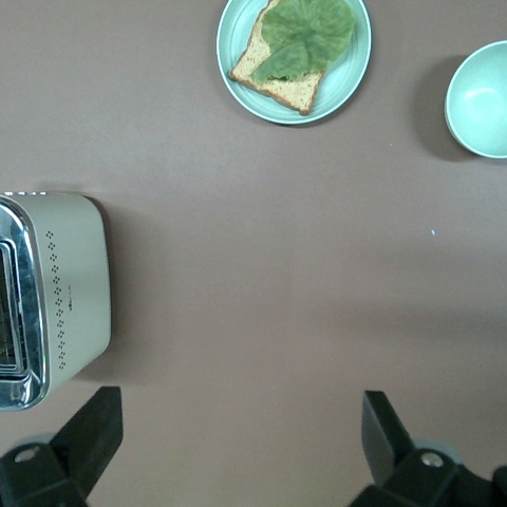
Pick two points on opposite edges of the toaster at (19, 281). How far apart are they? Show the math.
Actual span ≈ 25.7 cm
Endpoints: (19, 192), (19, 409)
Span in the image = 409 − 192 = 217 px
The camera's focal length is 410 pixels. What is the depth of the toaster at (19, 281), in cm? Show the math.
Depth = focal length × actual span / span in the image = 410 × 25.7 / 217 = 48.6 cm
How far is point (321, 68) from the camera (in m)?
0.529
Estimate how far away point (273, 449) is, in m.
0.636
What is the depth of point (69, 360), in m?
0.512
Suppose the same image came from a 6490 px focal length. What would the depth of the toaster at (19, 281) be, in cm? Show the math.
Depth = focal length × actual span / span in the image = 6490 × 25.7 / 217 = 768.6 cm
